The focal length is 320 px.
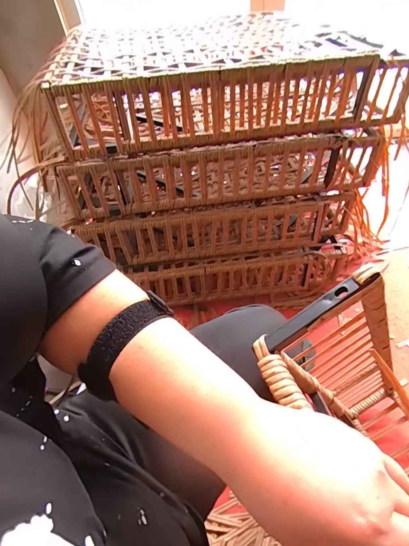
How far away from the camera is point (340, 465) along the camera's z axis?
18.0 cm

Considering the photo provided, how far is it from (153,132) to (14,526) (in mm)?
644

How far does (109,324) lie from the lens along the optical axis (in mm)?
227

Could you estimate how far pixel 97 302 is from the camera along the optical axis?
231 millimetres

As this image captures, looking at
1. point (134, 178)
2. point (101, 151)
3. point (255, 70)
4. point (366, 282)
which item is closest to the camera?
point (366, 282)

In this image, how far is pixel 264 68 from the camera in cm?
58.2

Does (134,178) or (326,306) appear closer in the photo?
(326,306)

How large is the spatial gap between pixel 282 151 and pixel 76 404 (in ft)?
2.063

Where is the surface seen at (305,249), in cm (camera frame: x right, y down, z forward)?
(27.5, -6.4, 85.3)

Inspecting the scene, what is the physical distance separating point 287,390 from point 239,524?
56.5 centimetres

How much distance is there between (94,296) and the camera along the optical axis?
9.15 inches

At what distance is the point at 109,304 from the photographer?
233mm

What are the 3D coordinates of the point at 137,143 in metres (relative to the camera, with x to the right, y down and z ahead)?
(-0.135, -0.262, 0.642)

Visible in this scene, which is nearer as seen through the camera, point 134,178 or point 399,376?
point 134,178

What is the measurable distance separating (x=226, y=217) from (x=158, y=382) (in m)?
0.619

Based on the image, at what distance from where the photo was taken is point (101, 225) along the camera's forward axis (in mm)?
759

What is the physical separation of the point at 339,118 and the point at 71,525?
0.773 metres

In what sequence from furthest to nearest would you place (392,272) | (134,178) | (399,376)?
(392,272) → (399,376) → (134,178)

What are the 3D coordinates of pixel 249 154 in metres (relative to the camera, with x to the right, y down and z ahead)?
(0.099, -0.261, 0.692)

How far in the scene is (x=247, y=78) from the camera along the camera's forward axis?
0.587 metres

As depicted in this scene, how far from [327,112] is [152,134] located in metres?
0.379

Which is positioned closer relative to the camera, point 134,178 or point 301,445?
point 301,445

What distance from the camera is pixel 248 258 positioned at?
87.6 cm
